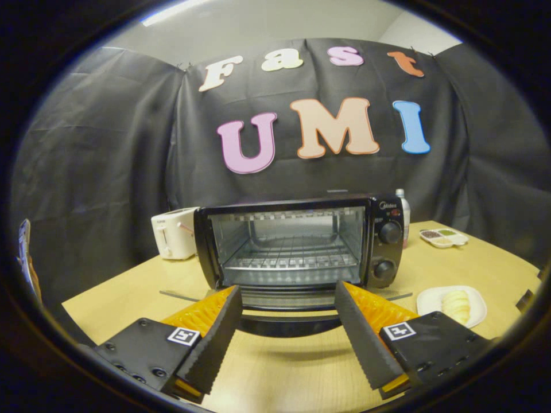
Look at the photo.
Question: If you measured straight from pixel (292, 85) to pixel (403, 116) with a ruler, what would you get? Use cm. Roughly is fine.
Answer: 54 cm.

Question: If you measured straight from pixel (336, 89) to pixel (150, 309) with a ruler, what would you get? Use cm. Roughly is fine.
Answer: 107 cm.

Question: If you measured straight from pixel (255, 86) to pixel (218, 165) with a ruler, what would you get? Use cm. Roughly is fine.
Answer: 50 cm.

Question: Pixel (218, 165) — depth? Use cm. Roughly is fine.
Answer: 83 cm.

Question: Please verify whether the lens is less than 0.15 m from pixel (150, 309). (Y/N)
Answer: N.

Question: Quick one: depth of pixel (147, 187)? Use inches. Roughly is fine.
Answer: 31 in.

